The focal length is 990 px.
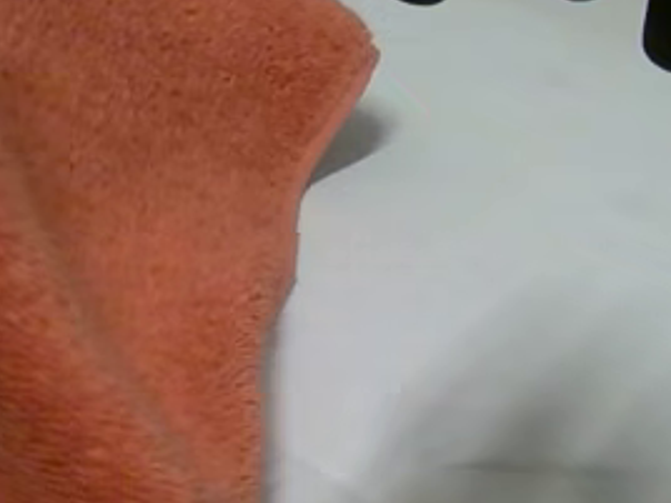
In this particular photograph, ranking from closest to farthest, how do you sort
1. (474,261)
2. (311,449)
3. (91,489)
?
(91,489)
(311,449)
(474,261)

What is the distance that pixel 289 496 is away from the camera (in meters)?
0.220

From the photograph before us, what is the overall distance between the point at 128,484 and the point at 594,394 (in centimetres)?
13.2

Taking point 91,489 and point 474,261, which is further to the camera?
point 474,261

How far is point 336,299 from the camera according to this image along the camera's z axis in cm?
28.9

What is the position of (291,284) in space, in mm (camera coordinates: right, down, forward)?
(-13, 10, 290)

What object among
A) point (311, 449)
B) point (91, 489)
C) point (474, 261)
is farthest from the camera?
point (474, 261)

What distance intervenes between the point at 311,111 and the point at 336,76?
14 mm

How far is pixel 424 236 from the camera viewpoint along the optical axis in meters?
0.325

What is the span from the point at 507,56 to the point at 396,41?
0.175ft

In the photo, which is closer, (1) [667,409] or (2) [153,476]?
(2) [153,476]

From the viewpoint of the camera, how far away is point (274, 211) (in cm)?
29.8

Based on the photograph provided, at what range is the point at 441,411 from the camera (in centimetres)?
25.2

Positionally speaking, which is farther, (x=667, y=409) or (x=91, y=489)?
(x=667, y=409)

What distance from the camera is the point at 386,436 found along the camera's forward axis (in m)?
0.241

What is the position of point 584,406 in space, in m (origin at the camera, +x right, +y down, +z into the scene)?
(0.067, 0.042, 0.260)

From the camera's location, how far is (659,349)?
0.287m

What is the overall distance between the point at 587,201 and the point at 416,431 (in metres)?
0.152

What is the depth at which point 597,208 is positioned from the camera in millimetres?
358

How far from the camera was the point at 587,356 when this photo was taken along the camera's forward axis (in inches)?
10.99

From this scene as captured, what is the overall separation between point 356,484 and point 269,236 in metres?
0.089

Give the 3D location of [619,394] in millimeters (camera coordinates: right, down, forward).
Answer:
(78, 39, 267)
